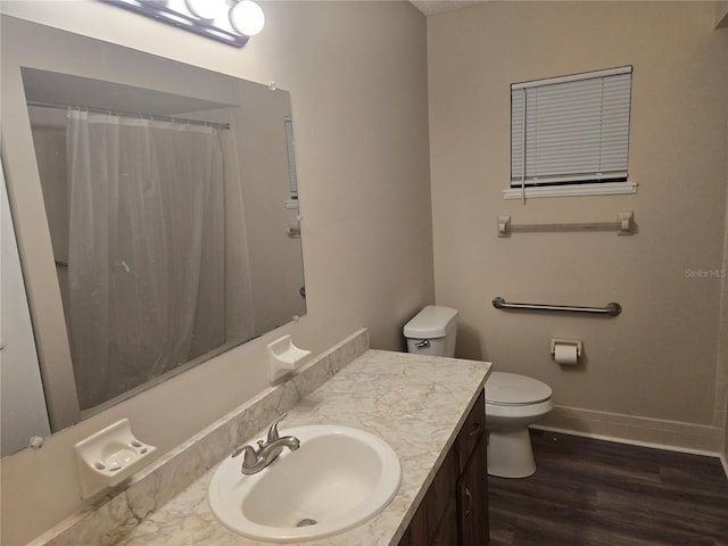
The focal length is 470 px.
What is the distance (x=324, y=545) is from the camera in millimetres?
900

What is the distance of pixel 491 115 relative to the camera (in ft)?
8.80

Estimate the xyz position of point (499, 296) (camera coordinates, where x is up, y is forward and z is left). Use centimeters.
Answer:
(-14, 285, -83)

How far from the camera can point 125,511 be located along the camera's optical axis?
3.19 ft

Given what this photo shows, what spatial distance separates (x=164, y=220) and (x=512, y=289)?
85.8 inches

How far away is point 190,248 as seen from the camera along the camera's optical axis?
1209mm

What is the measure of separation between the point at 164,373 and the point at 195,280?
0.25 meters

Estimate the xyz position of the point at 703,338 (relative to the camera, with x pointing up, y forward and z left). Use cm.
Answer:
(-34, 243, -176)

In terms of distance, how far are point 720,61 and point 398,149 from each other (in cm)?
154

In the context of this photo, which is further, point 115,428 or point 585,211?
point 585,211

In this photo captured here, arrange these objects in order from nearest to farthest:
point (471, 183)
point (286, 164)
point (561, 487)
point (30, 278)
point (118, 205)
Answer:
point (30, 278)
point (118, 205)
point (286, 164)
point (561, 487)
point (471, 183)

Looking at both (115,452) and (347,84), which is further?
(347,84)

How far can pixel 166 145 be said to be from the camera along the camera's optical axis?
114cm

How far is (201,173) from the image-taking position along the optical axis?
1.24m

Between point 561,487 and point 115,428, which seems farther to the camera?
point 561,487

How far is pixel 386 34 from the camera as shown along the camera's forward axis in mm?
2244

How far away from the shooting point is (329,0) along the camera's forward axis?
1741 millimetres

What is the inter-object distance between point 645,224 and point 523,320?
0.83m

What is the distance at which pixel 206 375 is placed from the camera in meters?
1.24

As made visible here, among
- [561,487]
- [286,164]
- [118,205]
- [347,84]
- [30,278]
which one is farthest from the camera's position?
[561,487]

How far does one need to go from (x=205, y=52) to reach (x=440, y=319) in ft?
5.58

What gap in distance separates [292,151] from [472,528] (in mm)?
1446

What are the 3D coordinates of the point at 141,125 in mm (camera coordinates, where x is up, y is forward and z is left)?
(338, 1072, 511)
